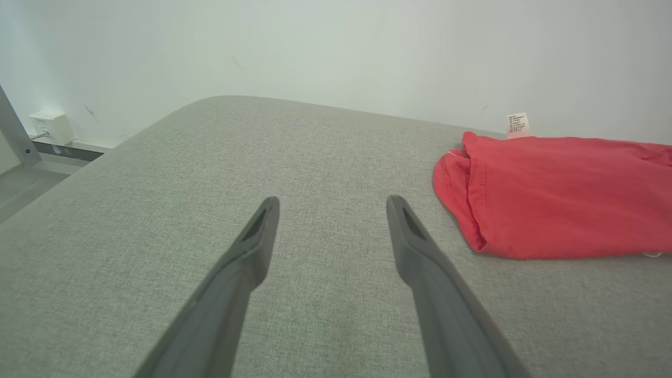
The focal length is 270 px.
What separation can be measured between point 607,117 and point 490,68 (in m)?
0.300

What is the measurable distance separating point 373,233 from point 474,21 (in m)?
0.533

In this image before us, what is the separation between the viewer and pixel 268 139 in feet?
1.098

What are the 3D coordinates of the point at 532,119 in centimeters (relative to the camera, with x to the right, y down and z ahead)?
(45.1, -16.0, 61.2)

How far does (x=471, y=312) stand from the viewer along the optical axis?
62mm

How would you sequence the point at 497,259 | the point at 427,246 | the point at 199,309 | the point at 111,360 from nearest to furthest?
the point at 199,309, the point at 427,246, the point at 111,360, the point at 497,259

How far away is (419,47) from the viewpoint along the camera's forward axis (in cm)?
56.3

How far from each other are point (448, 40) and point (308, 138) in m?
0.412

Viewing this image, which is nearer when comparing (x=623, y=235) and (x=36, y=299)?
(x=36, y=299)

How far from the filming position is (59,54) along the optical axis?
63.9cm

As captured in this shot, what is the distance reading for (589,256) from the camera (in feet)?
0.747

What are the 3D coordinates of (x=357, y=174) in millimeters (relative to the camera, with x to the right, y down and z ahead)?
(24, -16, 289)

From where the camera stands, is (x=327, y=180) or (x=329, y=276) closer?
(x=329, y=276)

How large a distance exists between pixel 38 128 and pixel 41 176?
0.562 feet

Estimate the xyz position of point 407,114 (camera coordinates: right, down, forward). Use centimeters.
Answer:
(17.1, -17.5, 64.0)

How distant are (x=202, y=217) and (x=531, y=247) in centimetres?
27.9

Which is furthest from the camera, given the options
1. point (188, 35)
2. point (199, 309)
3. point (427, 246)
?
point (188, 35)

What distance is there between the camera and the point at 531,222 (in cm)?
23.7

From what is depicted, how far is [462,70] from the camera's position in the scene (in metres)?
0.577

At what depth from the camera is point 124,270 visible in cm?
18.7

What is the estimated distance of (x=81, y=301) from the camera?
0.556 ft

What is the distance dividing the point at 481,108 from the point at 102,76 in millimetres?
946

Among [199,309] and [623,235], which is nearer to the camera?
[199,309]
